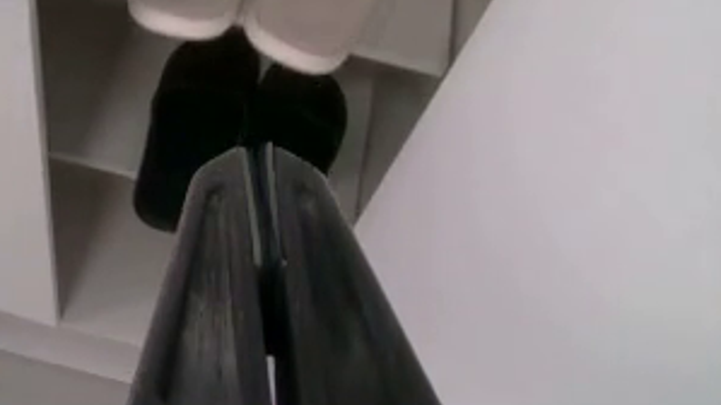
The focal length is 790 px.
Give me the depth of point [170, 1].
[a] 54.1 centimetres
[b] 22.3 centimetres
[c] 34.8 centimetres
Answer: a
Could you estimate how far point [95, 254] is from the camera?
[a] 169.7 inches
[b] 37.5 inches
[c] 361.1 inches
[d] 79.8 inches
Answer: b
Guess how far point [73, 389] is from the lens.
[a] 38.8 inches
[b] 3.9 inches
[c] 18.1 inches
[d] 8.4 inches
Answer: a
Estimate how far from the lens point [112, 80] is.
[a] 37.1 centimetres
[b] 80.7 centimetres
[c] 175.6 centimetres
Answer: b
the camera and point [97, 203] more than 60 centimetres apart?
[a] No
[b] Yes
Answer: b
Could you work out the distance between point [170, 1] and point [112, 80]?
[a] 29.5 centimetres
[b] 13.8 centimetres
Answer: a
